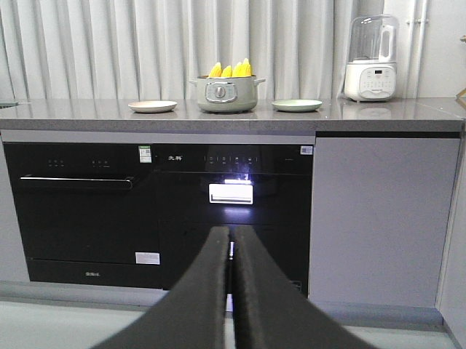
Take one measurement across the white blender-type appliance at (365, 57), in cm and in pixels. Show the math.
Real size ~ 22.0 cm
Edges: (347, 57), (395, 58)
Size in the image = sqrt((395 - 347)**2 + (58 - 57)**2) = 48 px
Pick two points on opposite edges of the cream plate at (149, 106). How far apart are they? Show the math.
Real size ~ 18.0 cm
Edges: (129, 106), (175, 106)
Size in the image = 175 - 129 = 46 px
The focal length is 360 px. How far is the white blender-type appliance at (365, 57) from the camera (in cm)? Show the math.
Depth = focal length * real size / size in the image = 360 * 22.0 / 48 = 165.0 cm
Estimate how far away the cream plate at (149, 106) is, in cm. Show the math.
Depth = focal length * real size / size in the image = 360 * 18.0 / 46 = 140.9 cm
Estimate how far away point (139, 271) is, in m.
1.47
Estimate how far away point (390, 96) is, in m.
1.55
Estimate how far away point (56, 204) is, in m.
1.43
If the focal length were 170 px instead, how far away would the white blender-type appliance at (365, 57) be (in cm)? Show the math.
Depth = focal length * real size / size in the image = 170 * 22.0 / 48 = 77.9 cm
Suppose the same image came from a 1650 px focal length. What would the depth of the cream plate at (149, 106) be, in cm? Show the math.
Depth = focal length * real size / size in the image = 1650 * 18.0 / 46 = 645.7 cm
